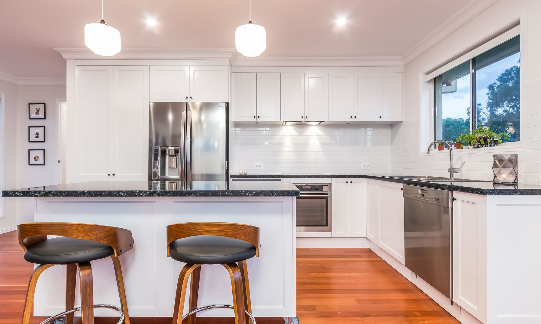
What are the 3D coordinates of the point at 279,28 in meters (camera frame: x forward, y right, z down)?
(2.92, 0.09, -1.42)

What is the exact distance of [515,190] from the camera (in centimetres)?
156

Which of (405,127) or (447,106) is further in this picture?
(405,127)

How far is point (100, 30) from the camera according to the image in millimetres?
1598

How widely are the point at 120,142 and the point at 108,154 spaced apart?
0.72 feet

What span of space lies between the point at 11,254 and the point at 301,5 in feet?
13.8

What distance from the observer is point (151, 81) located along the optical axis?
139 inches

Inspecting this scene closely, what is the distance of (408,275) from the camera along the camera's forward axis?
254cm

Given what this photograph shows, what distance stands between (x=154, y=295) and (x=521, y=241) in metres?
2.22

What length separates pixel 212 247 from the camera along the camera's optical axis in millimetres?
1316

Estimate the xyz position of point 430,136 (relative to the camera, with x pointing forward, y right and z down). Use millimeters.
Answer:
(3346, 1951, -313)

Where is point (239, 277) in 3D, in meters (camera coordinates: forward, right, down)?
(1.30, -0.15, 0.55)

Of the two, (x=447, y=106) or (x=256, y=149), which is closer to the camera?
(x=447, y=106)

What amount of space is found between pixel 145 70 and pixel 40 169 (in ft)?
9.40

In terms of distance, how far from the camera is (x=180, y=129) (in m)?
3.39

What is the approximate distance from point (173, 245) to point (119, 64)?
309 centimetres

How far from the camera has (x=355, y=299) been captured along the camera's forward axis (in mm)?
2158

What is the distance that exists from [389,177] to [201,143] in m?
2.18

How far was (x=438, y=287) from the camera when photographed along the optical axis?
200cm

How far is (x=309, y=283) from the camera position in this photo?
2445mm

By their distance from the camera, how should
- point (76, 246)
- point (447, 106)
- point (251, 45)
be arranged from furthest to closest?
point (447, 106)
point (251, 45)
point (76, 246)

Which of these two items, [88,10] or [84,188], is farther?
[88,10]

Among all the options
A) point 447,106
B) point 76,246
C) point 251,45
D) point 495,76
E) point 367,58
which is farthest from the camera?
point 367,58
